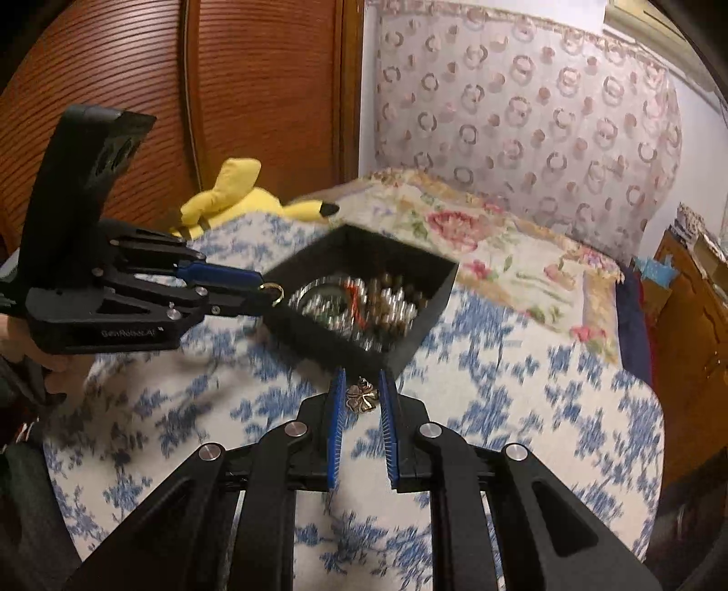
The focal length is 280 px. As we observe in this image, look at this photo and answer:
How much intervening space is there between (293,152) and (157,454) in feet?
3.79

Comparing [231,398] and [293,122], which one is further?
[293,122]

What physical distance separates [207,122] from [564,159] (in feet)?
6.37

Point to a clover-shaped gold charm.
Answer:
[361,394]

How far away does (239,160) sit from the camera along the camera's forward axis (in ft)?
1.88

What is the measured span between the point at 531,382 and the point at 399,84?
7.263 feet

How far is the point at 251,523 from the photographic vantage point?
0.04m

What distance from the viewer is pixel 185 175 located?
70.8 centimetres

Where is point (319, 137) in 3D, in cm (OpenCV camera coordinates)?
(-19.2, -76.2, 108.5)

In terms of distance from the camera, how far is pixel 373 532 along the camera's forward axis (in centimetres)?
13.1

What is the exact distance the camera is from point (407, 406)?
0.311ft

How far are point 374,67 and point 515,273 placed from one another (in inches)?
76.90

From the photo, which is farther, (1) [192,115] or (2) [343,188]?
(2) [343,188]

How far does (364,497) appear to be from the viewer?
0.15 m

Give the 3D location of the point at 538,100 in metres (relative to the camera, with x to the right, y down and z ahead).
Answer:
(1.117, -1.314, 1.147)

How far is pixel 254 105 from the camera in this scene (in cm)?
74.6

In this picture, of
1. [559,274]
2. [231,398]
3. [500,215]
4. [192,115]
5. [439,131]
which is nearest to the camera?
[231,398]

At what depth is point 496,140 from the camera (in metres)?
1.49
